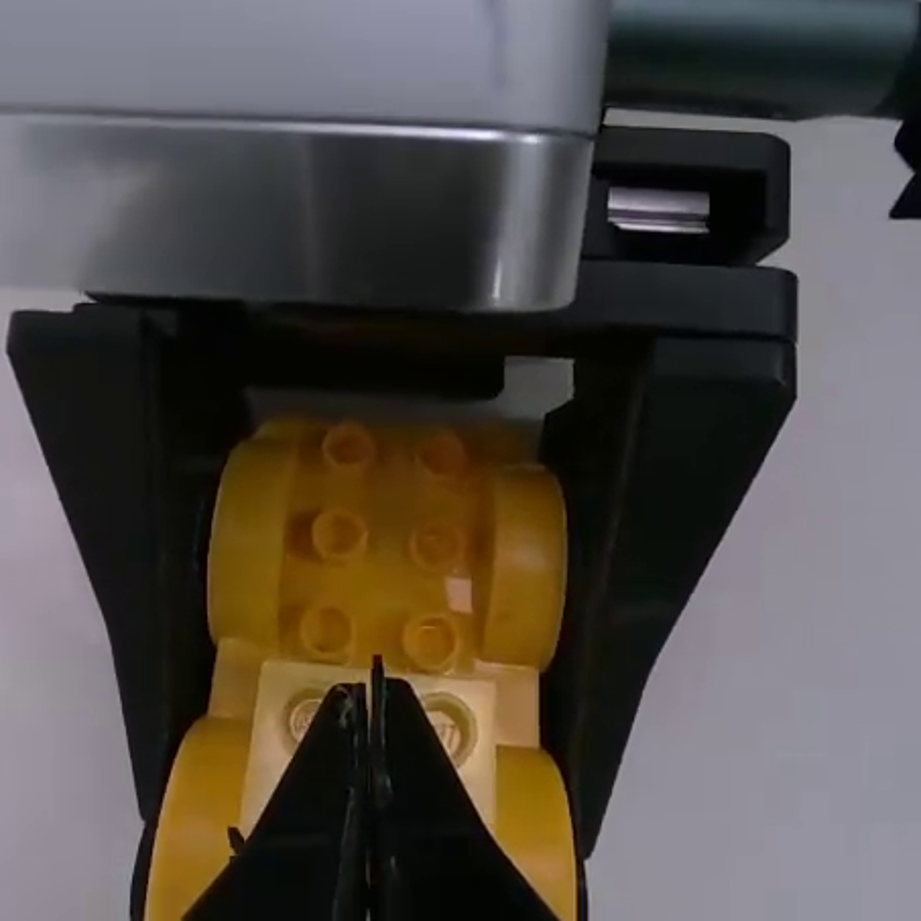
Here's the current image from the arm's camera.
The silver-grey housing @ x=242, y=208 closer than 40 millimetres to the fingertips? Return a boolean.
False
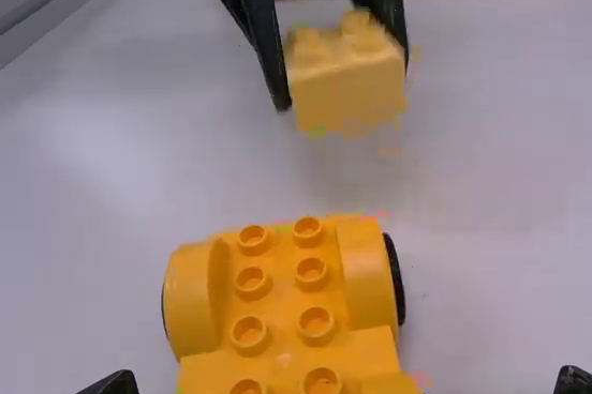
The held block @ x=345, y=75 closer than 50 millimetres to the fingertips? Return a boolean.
False
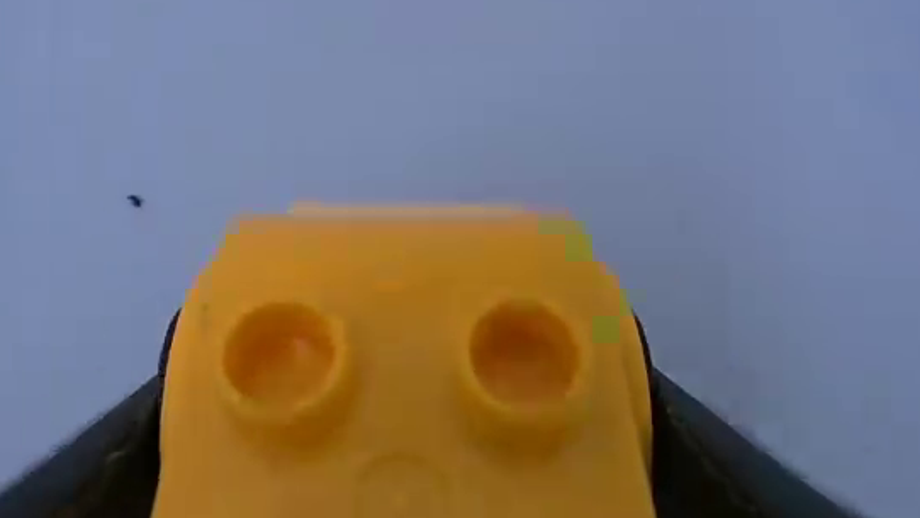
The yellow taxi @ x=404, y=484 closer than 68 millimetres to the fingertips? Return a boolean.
True
